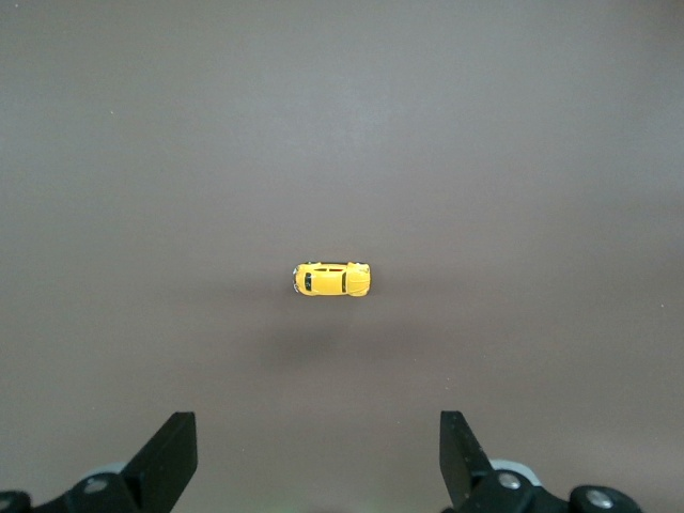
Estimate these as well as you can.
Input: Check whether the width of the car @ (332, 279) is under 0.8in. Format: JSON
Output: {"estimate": false}
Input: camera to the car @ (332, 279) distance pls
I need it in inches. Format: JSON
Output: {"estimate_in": 23}
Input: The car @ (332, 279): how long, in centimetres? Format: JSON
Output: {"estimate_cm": 11}
